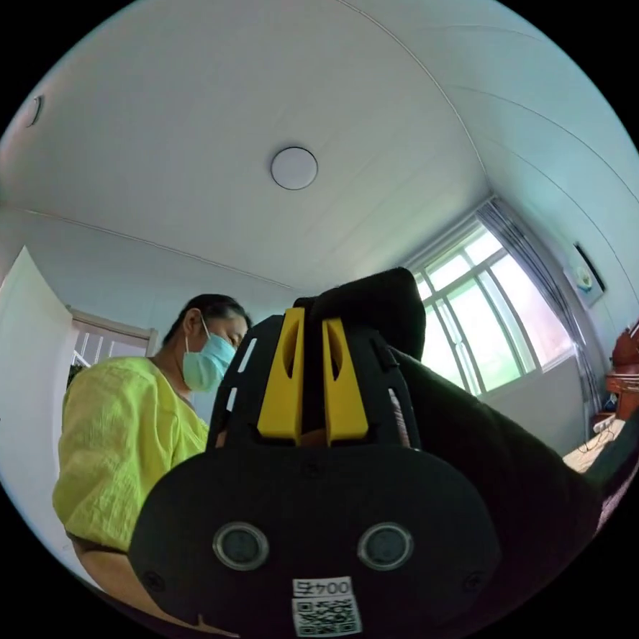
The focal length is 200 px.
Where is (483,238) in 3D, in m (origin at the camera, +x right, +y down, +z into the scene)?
(1.997, -0.968, 1.836)

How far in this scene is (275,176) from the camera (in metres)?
1.390

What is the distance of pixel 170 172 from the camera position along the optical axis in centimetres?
113.3

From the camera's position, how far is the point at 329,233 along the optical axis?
2054 mm

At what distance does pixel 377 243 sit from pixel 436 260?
0.845 meters

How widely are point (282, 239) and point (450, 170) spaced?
1.917 m

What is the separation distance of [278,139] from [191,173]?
2.573 feet

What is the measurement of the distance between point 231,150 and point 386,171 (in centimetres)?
132.0

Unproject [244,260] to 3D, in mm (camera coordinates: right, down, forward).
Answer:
(-894, -702, 2232)

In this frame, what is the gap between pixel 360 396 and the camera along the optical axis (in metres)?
0.069

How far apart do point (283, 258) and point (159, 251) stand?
1481 mm

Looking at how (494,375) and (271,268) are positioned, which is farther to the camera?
(271,268)

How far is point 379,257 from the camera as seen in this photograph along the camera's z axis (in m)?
2.505

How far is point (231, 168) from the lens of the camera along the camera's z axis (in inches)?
49.57

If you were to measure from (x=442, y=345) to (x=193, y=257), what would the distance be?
3115 millimetres

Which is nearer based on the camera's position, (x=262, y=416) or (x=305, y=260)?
(x=262, y=416)

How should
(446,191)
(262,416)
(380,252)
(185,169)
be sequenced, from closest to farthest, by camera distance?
(262,416)
(185,169)
(446,191)
(380,252)

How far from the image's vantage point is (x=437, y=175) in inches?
58.22

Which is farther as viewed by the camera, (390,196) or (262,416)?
(390,196)

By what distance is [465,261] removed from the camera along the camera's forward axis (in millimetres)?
2018

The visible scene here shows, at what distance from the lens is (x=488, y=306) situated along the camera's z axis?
1734 mm

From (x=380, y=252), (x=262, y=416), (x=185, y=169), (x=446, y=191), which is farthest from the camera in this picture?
(x=380, y=252)

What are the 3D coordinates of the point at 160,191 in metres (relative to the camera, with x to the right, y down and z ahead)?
(-1.445, -1.149, 1.247)
